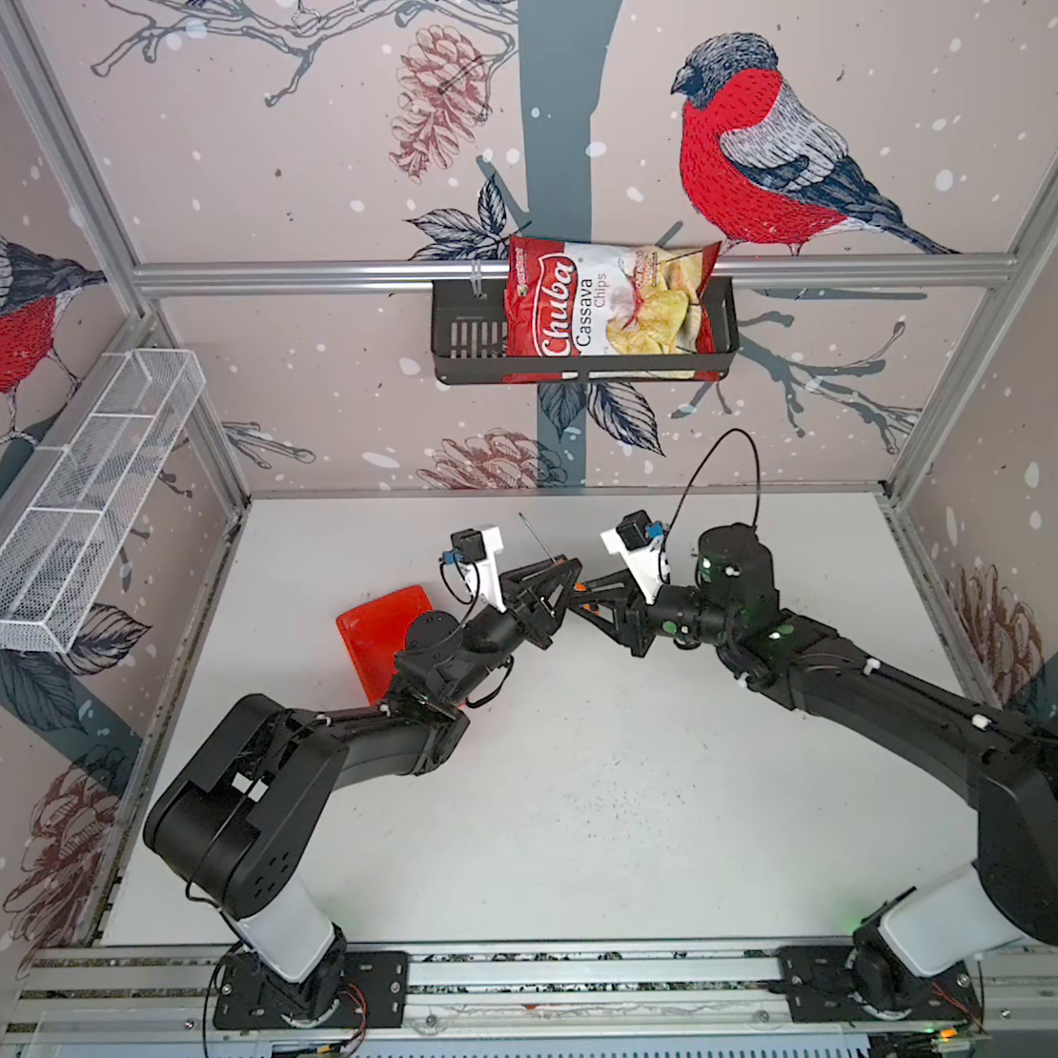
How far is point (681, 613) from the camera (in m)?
0.718
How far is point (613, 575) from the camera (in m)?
0.784
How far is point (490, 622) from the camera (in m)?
0.744
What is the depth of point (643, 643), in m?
0.736
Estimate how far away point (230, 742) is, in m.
0.497
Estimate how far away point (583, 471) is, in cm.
124.9
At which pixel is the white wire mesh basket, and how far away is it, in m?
(96, 484), 0.815 m
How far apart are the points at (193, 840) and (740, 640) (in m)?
0.486
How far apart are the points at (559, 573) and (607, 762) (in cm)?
30.4
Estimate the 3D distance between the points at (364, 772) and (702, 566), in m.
0.363
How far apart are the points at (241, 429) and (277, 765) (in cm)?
80.3
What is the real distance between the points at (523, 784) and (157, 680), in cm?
58.1
